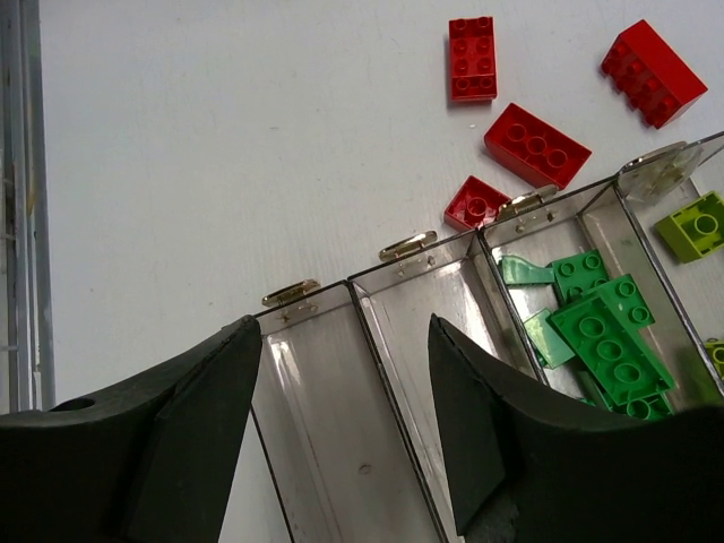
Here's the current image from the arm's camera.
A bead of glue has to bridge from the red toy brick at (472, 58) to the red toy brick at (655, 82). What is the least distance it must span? 7.4 centimeters
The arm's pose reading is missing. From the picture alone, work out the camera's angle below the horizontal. 76°
